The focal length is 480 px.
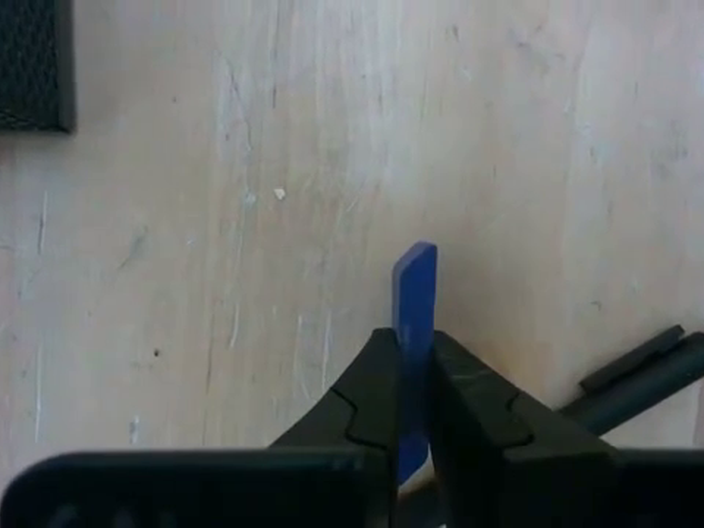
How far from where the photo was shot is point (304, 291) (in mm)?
102

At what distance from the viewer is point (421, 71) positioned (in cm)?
10.1

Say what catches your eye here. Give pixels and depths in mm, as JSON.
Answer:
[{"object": "black pen", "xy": [657, 365], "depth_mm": 104}]

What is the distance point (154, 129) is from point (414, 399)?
7.6 centimetres

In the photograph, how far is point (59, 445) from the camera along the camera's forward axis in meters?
0.10

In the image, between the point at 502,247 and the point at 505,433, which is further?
the point at 502,247

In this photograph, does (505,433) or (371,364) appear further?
(371,364)

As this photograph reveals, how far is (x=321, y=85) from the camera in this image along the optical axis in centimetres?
10.0

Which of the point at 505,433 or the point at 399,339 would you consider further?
the point at 399,339

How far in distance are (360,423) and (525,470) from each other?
23 millimetres

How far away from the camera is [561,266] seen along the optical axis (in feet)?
0.34

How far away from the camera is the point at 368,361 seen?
0.284 feet

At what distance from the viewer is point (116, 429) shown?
0.10 metres

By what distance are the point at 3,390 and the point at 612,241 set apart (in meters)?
0.14

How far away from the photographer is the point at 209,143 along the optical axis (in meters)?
0.10

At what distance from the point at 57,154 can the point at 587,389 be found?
12.4 centimetres

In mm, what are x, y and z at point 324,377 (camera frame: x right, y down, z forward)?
(-6, 25, 103)

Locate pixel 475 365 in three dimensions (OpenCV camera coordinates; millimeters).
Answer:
(22, 18, 84)
